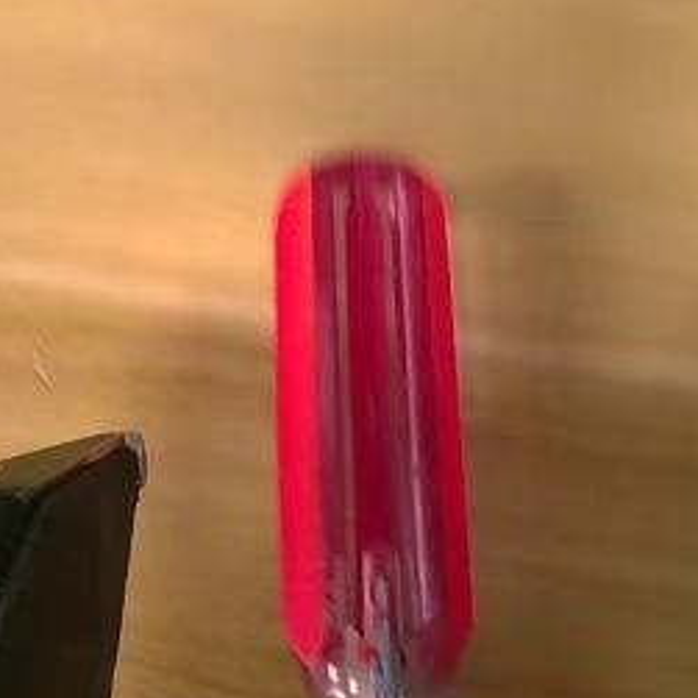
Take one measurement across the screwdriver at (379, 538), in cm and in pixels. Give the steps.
True size ≈ 1.9 cm
Edges: (283, 541), (466, 536)
Size in pixels = √((466 − 283)² + (541 − 536)²) = 183 px
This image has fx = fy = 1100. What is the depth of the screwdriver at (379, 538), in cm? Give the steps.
Distance from the camera = focal length × true size ÷ size in pixels = 1100 × 1.9 ÷ 183 = 11.4 cm
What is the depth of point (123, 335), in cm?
13.6
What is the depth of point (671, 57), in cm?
15.9
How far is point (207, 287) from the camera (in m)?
0.139
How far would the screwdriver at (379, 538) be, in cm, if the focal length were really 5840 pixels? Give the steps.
Distance from the camera = focal length × true size ÷ size in pixels = 5840 × 1.9 ÷ 183 = 60.6 cm
